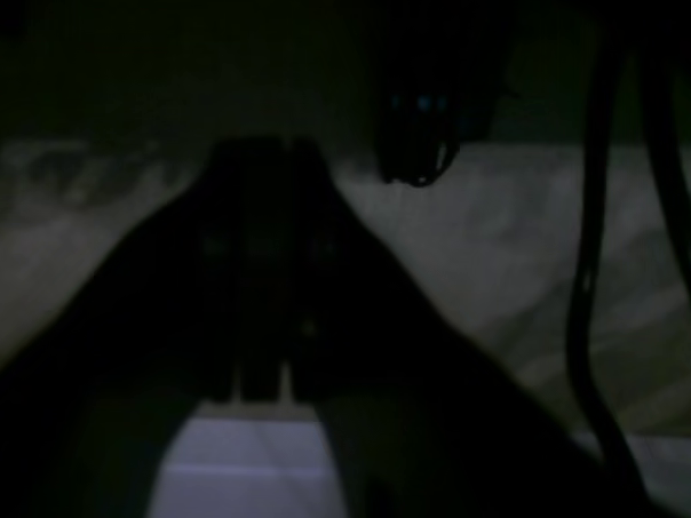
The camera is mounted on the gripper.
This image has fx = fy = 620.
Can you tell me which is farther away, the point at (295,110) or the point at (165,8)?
point at (295,110)
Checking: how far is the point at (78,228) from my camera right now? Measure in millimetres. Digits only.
780
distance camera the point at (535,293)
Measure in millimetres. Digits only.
923
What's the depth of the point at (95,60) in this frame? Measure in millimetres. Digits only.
624
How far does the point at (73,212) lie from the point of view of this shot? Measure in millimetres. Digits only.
762
